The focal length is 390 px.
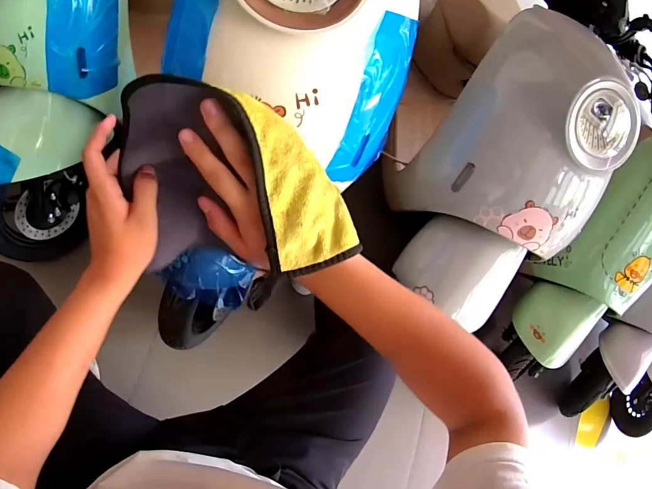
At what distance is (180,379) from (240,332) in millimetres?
199

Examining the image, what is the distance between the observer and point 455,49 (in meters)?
0.923

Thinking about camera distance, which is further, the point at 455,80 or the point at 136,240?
the point at 455,80

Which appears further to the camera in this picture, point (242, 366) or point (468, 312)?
point (242, 366)

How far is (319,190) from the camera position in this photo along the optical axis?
0.330 m

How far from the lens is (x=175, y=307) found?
66.7 centimetres

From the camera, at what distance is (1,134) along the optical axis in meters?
0.585

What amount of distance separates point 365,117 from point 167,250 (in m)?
0.337

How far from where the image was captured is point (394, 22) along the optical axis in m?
0.448

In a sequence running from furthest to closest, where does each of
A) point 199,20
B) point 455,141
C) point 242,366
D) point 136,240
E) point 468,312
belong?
1. point 242,366
2. point 468,312
3. point 455,141
4. point 199,20
5. point 136,240

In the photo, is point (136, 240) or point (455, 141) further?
point (455, 141)

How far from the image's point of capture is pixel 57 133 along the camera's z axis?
0.638 metres

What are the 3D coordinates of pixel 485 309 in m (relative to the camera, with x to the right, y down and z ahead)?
(0.358, 0.131, 0.790)

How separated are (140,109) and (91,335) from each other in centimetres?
21.8

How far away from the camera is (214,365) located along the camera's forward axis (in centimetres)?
91.4

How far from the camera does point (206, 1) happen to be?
431 mm

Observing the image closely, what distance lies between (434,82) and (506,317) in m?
0.691

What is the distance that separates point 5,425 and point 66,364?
0.091 meters

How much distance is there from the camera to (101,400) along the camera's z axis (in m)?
0.430

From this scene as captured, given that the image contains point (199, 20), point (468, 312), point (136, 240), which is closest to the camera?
point (136, 240)

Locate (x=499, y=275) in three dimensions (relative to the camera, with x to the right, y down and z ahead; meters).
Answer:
(0.357, 0.054, 0.724)

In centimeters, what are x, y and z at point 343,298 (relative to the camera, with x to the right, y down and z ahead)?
(1.7, 5.0, 35.7)

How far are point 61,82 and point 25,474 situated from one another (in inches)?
25.20
